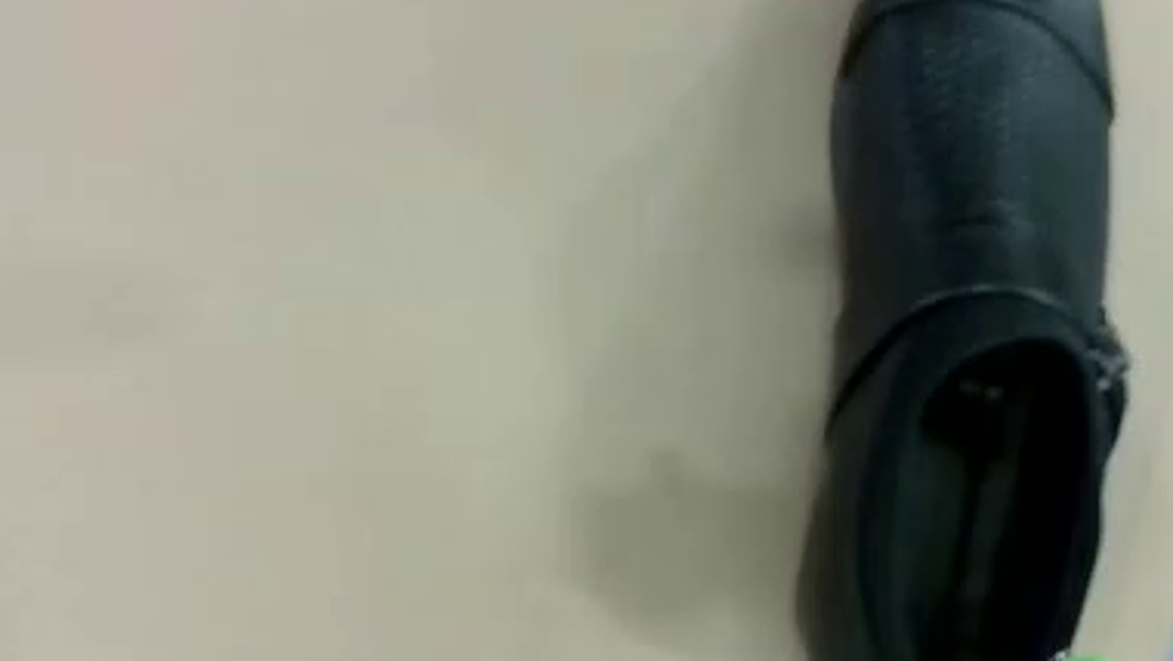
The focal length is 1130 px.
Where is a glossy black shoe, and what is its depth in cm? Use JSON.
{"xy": [976, 418], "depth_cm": 32.9}
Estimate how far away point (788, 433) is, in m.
0.348
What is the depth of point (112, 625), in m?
0.325
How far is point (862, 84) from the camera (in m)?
0.307
